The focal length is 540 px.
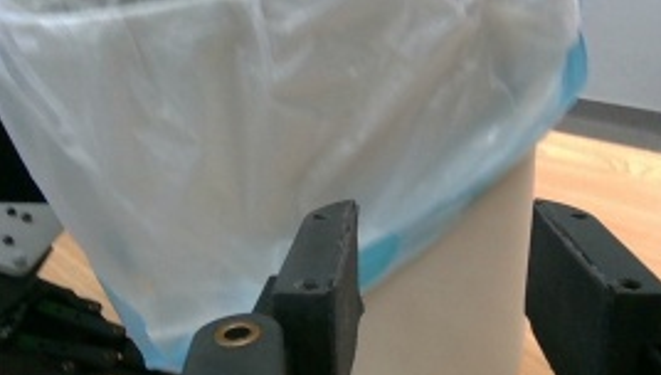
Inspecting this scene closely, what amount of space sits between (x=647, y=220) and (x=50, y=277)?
0.503m

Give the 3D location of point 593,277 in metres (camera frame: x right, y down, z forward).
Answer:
(0.037, 0.013, 0.072)

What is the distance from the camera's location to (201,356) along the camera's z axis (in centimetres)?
6.6

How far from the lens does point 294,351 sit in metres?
0.075

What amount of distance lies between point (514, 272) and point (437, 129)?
104mm

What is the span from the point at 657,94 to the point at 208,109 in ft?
6.012

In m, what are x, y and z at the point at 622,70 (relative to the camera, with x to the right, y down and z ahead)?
(0.948, -0.383, 1.651)

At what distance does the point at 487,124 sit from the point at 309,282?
121mm

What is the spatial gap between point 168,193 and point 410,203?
0.255ft

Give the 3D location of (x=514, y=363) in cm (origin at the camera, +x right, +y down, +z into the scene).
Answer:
(10.2, 9.8, 28.3)

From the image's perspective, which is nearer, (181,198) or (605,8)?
(181,198)

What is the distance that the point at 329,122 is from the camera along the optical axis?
16.4cm

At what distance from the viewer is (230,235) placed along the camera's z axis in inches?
7.25

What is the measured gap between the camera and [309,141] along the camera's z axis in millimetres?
166

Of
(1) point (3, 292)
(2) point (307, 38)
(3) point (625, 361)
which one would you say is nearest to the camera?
(3) point (625, 361)

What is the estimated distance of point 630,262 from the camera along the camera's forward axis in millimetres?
73

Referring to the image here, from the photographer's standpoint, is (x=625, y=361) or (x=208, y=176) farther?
(x=208, y=176)

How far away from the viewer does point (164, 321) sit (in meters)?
0.206

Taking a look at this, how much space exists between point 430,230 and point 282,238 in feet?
0.170

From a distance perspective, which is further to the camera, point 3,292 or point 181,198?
point 3,292

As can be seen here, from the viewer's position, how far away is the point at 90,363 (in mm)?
304

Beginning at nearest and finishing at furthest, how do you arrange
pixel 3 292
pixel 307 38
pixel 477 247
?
pixel 307 38
pixel 477 247
pixel 3 292

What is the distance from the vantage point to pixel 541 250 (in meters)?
0.092
